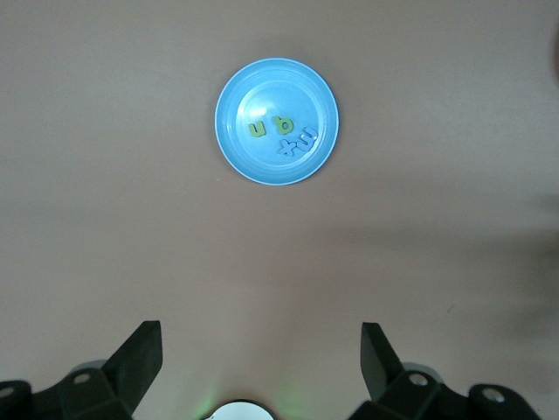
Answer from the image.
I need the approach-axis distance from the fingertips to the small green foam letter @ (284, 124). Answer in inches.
Roughly 16 inches.
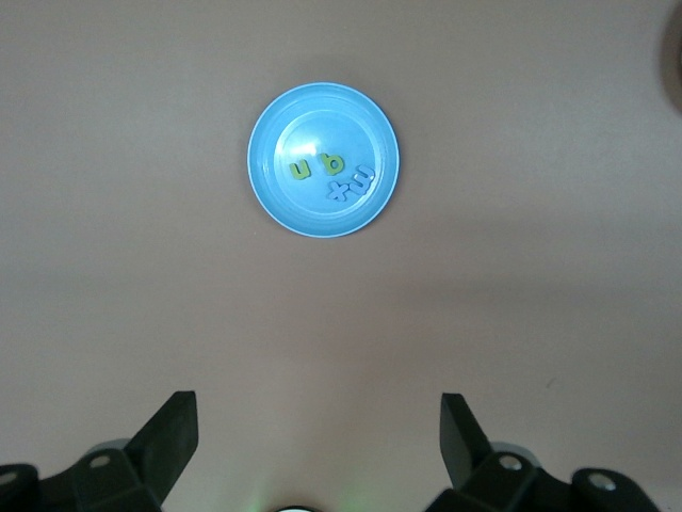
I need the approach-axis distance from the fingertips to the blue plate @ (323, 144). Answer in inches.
Roughly 16 inches.
